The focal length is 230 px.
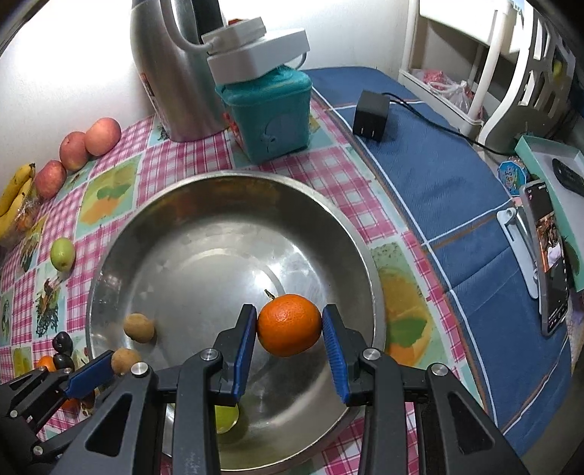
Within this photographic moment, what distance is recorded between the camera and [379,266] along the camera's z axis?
17.6 cm

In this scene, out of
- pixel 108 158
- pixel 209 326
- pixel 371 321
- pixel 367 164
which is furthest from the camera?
pixel 108 158

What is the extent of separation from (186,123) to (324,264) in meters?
0.245

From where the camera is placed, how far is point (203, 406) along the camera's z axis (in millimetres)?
48

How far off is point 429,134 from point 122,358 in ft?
1.368

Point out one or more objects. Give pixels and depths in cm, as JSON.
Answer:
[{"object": "orange", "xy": [289, 324], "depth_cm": 10.8}, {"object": "green apple", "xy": [227, 417], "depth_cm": 10.5}, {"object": "large steel bowl", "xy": [144, 226], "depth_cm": 18.3}]

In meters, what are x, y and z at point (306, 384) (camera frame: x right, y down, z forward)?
(0.010, 0.100, 0.136)

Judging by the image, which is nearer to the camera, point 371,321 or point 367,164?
point 371,321

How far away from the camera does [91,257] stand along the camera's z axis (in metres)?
0.198

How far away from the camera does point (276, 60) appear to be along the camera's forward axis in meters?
0.163

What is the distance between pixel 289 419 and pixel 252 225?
0.155 meters

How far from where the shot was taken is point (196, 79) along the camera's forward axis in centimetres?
20.7

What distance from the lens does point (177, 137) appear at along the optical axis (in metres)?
0.270

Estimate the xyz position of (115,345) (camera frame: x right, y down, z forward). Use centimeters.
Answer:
(-15.1, 8.9, 14.0)

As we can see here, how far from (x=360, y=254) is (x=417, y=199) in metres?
0.112

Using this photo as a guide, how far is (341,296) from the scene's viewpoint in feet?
0.517

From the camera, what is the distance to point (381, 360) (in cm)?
6.9
